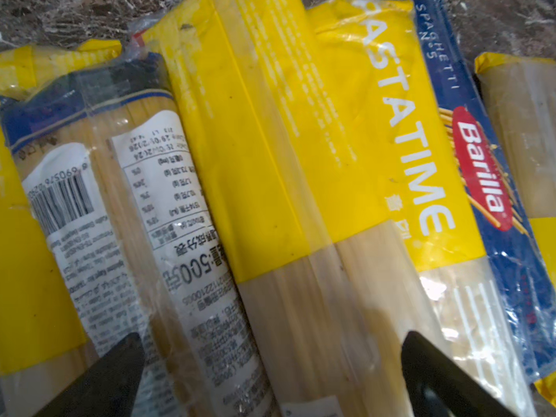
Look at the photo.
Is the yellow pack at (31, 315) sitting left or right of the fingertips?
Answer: left
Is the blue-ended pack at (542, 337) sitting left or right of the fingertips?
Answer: right
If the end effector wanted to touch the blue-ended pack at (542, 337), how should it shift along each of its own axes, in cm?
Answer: 17.3cm right; 6.2cm down; 4.7cm forward
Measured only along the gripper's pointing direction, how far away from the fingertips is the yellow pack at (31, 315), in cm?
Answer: 1.9cm
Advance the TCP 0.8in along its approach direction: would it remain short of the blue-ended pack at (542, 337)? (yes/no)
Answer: yes
